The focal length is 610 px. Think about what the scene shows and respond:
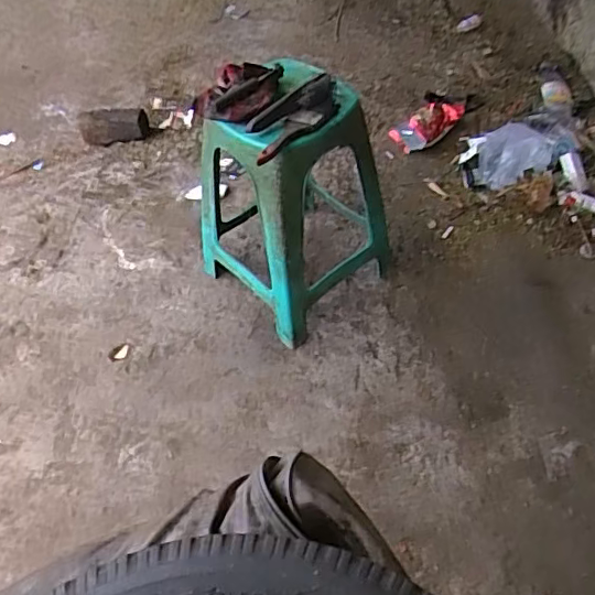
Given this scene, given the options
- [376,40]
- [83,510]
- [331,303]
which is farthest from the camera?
[376,40]

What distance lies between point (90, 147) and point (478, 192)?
1.112 metres

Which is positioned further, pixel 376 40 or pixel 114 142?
pixel 376 40

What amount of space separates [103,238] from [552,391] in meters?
1.111

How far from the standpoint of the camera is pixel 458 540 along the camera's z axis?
1.081 metres

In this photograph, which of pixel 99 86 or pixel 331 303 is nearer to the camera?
pixel 331 303

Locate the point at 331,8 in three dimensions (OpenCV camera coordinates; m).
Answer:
(0.116, -1.001, 2.122)

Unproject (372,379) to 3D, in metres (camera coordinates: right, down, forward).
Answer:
(0.156, 0.170, 1.269)

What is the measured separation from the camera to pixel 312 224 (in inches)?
61.34

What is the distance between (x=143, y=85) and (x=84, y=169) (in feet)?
1.622

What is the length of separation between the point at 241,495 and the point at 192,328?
2.675ft

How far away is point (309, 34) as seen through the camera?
2.120 meters

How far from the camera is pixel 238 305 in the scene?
4.588 ft

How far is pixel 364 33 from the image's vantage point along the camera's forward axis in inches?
81.67

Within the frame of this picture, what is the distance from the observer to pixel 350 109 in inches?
42.92

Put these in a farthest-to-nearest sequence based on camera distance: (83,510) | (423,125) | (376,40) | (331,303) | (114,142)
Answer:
1. (376,40)
2. (114,142)
3. (423,125)
4. (331,303)
5. (83,510)

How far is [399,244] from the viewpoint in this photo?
149.3 cm

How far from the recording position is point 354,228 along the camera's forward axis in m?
1.501

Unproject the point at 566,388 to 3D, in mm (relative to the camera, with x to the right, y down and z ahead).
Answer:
(541, 183, 1233)

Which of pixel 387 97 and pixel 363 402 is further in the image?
pixel 387 97

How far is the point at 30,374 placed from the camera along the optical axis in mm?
1338

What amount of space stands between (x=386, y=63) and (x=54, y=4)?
1430 mm

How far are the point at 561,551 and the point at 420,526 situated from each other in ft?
0.797
